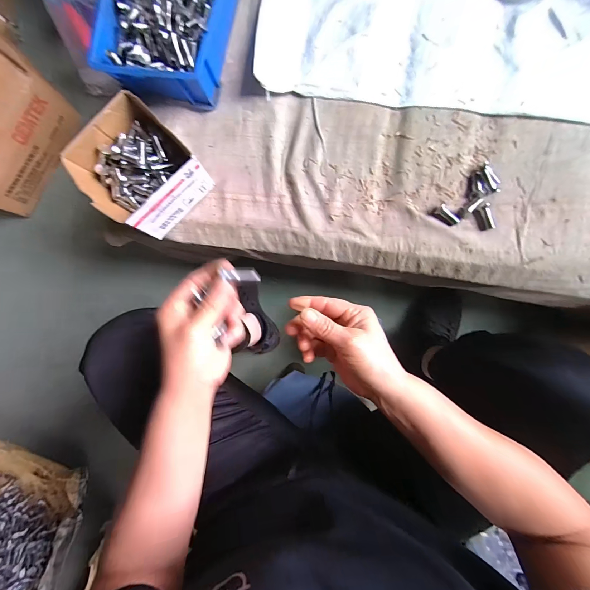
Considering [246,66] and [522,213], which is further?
[246,66]

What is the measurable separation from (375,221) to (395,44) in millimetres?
274

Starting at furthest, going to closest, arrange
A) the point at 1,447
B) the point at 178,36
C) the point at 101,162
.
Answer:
the point at 1,447 > the point at 101,162 > the point at 178,36

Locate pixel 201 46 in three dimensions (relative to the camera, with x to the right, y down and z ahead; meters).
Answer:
(-0.129, -0.344, 0.387)

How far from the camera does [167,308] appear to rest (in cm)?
25.7

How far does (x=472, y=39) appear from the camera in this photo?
1.367 feet

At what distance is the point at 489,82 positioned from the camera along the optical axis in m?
0.410

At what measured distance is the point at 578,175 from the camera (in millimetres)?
384

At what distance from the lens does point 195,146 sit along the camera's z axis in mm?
457

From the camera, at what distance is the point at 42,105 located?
721mm

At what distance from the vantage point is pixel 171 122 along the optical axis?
1.513 feet

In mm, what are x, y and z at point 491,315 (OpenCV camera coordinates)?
(464, 50, 665)

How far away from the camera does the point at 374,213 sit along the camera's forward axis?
1.383 feet

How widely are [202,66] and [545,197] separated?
1.696 ft

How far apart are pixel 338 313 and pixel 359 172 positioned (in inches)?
9.99

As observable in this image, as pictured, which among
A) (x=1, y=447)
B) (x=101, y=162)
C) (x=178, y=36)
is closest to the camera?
(x=178, y=36)

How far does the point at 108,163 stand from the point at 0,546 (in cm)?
111.8

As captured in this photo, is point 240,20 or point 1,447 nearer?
point 240,20

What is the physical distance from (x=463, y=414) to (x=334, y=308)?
0.158 meters

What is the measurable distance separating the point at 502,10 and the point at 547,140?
0.685 feet

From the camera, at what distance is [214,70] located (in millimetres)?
433

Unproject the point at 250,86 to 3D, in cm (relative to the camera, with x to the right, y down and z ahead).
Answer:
(-7.1, -33.7, 45.2)
